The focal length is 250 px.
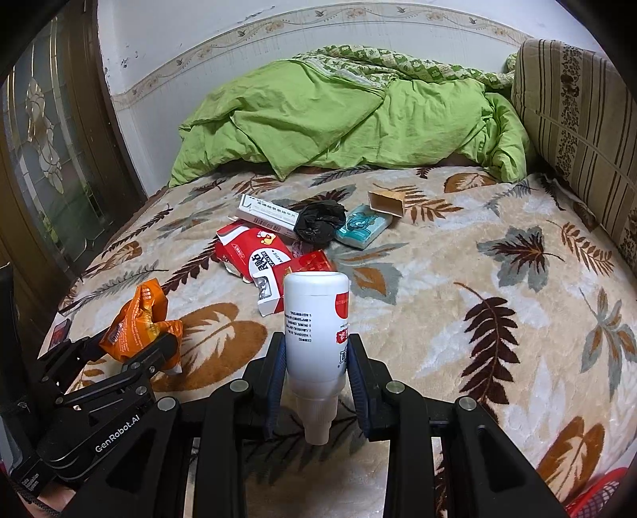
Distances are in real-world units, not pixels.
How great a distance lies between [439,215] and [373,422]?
350 millimetres

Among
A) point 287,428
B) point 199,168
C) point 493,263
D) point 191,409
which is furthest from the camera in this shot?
point 199,168

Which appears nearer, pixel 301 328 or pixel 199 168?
pixel 301 328

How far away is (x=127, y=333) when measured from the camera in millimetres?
135

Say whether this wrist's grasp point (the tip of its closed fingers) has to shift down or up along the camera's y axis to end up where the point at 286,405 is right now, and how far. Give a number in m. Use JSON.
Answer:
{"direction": "down", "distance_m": 0.064}

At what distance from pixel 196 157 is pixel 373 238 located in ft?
1.997

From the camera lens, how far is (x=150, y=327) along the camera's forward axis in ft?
0.466

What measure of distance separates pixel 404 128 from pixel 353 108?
13.3 centimetres

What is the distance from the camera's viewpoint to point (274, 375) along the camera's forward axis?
87mm

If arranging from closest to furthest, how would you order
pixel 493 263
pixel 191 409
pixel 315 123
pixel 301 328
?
pixel 191 409 → pixel 301 328 → pixel 493 263 → pixel 315 123

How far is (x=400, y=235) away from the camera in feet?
1.032

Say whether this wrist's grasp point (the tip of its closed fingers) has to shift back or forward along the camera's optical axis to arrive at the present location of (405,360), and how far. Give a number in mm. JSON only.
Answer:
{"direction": "forward", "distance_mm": 54}

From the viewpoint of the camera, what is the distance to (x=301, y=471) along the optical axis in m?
0.129

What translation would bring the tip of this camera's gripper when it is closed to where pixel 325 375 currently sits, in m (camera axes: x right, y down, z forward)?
(0.004, 0.008, -0.026)

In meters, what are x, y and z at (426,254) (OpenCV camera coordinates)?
(0.139, -0.026, 0.278)

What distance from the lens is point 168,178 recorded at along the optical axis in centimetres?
98.8

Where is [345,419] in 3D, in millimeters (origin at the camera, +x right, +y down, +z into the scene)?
(22, 104, 154)

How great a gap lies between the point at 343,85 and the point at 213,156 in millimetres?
389

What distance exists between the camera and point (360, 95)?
479mm

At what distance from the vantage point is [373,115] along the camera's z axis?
19.94 inches

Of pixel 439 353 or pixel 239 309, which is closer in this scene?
pixel 439 353

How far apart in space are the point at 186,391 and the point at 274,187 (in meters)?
0.442

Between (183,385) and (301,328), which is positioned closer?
(301,328)

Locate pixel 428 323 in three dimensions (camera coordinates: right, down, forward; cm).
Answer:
(10.5, 4.4, 20.5)

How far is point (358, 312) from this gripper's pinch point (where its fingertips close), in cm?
11.2

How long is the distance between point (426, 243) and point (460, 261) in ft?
0.173

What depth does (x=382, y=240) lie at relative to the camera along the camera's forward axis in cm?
31.2
